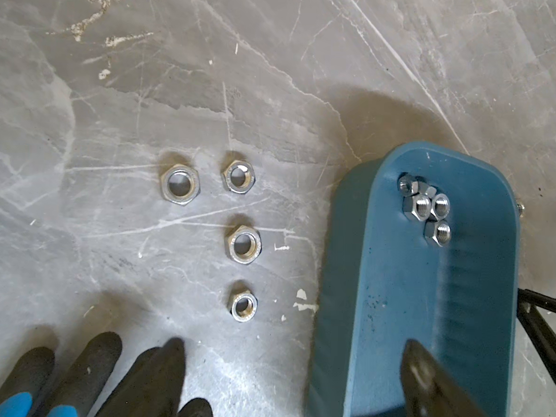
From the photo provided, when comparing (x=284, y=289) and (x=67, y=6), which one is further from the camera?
(x=284, y=289)

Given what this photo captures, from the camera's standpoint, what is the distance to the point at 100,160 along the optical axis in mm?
197

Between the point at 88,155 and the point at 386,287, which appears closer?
the point at 88,155

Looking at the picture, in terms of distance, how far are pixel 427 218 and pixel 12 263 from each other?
32.2 cm

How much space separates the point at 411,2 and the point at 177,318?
34.1 cm

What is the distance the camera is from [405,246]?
29.9cm

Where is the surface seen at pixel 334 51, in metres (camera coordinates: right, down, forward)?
(0.050, -0.129, 0.264)

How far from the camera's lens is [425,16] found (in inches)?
12.06

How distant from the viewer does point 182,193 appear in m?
0.218

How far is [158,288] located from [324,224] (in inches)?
5.23

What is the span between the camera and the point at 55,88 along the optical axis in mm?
186

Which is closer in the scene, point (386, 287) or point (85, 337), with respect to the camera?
point (85, 337)

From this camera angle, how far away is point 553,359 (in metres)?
0.276

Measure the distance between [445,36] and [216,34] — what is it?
0.252 meters

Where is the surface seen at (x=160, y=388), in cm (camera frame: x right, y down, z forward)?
(-3.0, 4.3, 8.7)

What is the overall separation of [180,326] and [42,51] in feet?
0.592

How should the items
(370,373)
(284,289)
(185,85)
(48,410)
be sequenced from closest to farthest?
(48,410), (185,85), (284,289), (370,373)

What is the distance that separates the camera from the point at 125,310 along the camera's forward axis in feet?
0.680

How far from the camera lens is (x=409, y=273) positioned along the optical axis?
0.302 meters

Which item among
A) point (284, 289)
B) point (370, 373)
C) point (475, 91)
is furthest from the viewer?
point (475, 91)

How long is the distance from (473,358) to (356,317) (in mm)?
165

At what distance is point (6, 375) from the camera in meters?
0.185

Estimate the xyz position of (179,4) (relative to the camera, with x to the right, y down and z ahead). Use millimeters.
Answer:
(-69, -134, 211)
